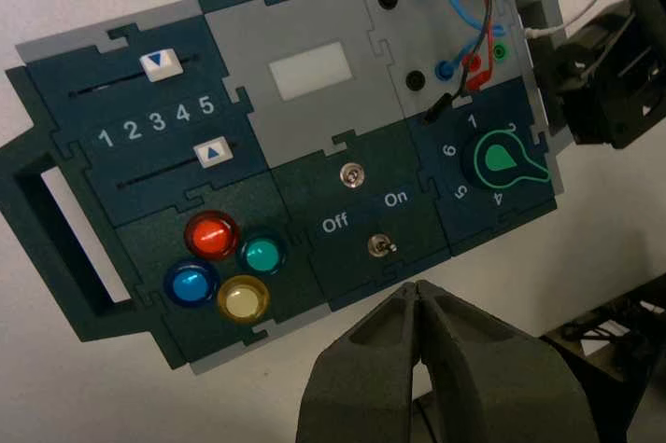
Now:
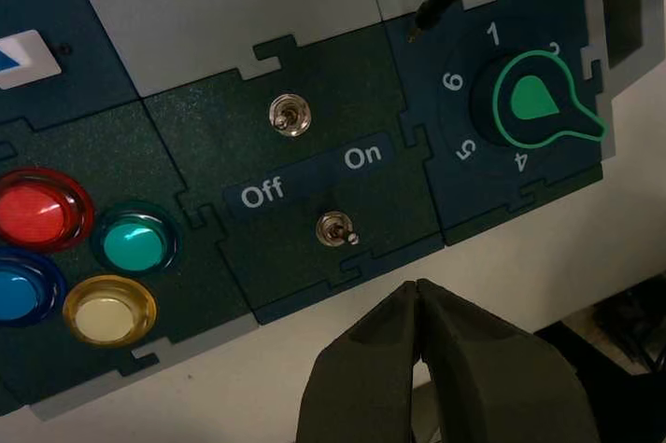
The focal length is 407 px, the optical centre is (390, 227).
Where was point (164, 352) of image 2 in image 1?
[271, 329]
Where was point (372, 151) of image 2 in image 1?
[401, 195]
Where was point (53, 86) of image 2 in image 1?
[227, 165]
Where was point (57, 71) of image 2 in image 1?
[231, 157]
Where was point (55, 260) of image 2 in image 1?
[217, 265]
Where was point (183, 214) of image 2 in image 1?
[289, 237]
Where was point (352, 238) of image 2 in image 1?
[392, 247]
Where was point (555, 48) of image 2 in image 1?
[512, 127]
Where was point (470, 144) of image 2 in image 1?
[463, 188]
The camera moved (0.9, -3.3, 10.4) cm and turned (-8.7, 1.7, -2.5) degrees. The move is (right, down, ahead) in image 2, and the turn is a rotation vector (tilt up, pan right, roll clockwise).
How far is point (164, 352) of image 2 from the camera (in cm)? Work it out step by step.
Same point in image 1: (271, 329)
Lens distortion: small
Corrected for the turn = (271, 329) rotated by (8.7, -1.7, 2.5) degrees = (258, 260)
Parallax in x = 258 - 164 = 94 px
Pixels from centre = 258 - 390 = -132 px
Depth = (focal length × move right - pixels from centre × move ahead) / parallax = (407 × 0.9 - (-132) × 10.4) / 94 = (366.3 - (-1372.8)) / 94 = 1739.1 / 94 = 18.5 cm
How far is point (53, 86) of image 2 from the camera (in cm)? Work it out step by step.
Same point in image 1: (227, 165)
Lens distortion: small
Corrected for the turn = (227, 165) rotated by (8.7, -1.7, 2.5) degrees = (211, 91)
Parallax in x = 211 - 53 = 158 px
Pixels from centre = 211 - 390 = -179 px
Depth = (focal length × move right - pixels from centre × move ahead) / parallax = (407 × 0.9 - (-179) × 10.4) / 158 = (366.3 - (-1861.6)) / 158 = 2227.9 / 158 = 14.1 cm
